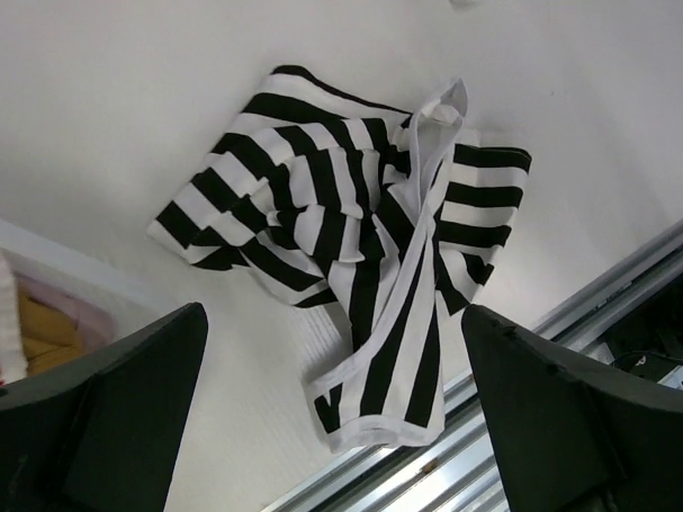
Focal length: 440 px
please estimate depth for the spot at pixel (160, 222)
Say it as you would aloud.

thirty-three centimetres

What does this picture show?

A crumpled black and white striped piece of fabric, which looks like a garment, lies on a pale surface beside metal rails, with two dark gripper fingers at the lower edges.

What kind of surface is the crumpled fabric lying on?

A plain white surface

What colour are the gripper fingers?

The gripper fingers are black.

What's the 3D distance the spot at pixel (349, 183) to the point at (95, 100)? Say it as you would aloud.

twenty-two centimetres

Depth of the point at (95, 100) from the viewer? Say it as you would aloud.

thirty-six centimetres

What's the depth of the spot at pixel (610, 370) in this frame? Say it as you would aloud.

nine centimetres

